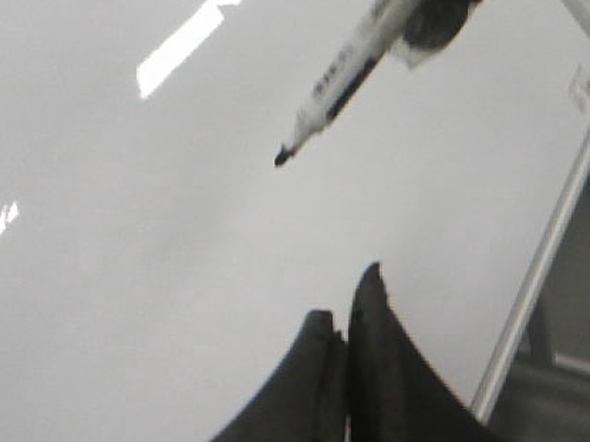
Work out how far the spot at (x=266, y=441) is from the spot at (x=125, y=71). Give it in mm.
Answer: 352 mm.
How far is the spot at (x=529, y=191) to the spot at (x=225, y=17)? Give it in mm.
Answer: 286 mm.
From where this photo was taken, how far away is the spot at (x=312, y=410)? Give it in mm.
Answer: 90 mm.
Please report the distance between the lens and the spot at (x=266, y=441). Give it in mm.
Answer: 81 mm.
